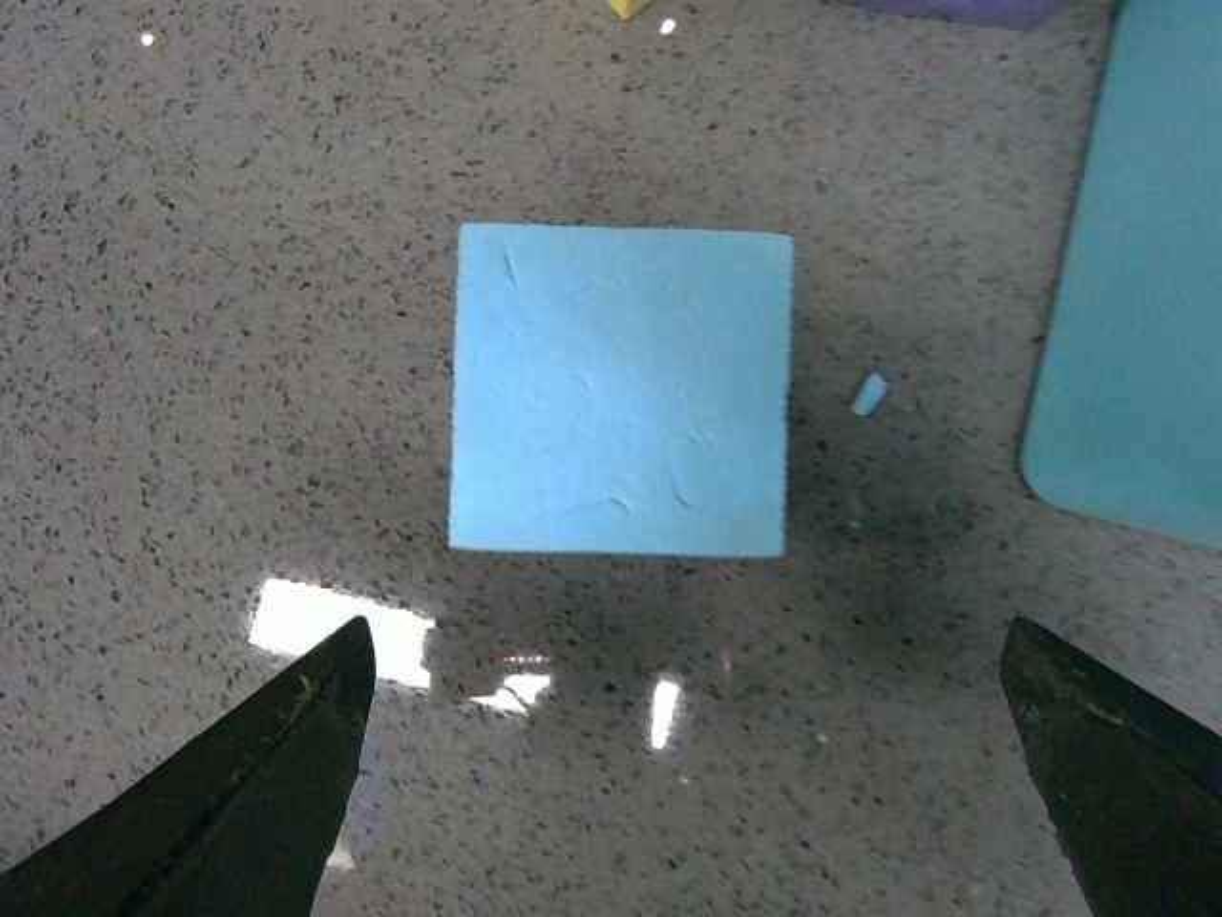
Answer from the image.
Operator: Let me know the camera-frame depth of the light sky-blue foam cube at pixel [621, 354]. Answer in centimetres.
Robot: Approximately 13.3 cm.
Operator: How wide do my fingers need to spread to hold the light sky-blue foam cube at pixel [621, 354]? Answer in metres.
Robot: Approximately 0.057 m.
